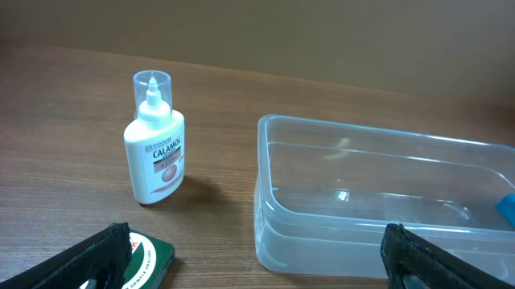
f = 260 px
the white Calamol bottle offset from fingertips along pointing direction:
14.0 cm
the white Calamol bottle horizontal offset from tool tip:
left by 9.0 cm
